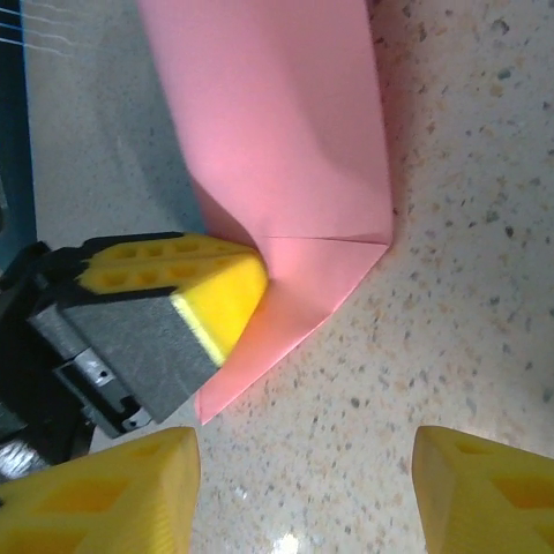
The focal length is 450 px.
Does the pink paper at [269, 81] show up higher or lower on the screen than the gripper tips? higher
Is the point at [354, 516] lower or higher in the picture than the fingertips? lower
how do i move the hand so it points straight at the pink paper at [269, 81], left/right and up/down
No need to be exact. 0.01 metres left and 0.07 metres up
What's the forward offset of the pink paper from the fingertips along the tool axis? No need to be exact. ~0.09 metres
